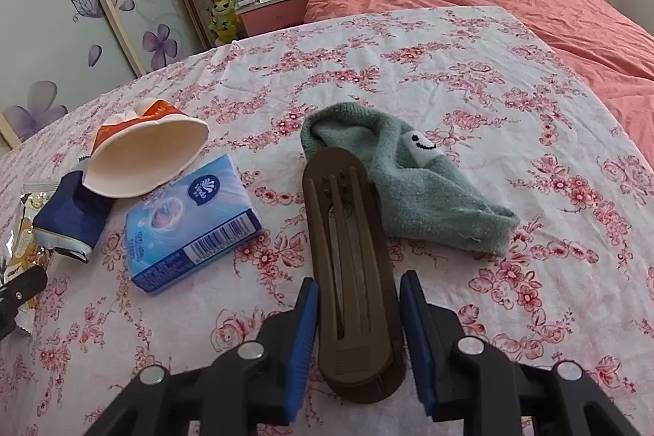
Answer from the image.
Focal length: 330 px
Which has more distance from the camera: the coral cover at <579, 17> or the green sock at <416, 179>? the coral cover
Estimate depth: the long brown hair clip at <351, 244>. 127 mm
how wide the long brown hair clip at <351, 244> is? 28 mm
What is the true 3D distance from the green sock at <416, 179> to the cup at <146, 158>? 169 mm
